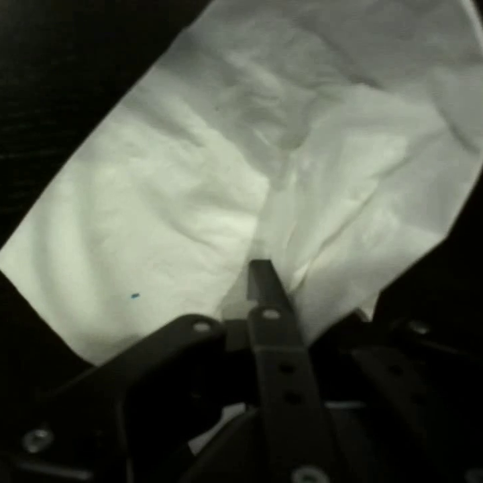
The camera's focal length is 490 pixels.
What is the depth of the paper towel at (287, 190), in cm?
14.5
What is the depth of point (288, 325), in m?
0.12
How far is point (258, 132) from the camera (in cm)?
15.2
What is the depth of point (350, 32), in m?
0.14
